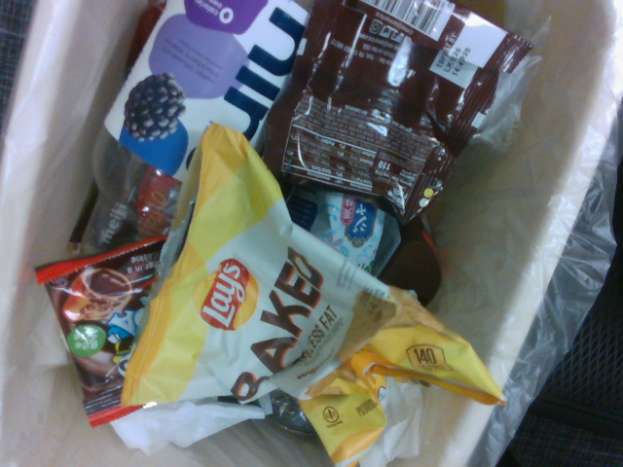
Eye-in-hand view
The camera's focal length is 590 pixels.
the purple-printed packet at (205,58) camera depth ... 27.5 centimetres.
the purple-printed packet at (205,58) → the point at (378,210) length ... 13.2 centimetres.
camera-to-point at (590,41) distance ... 27.0 centimetres.
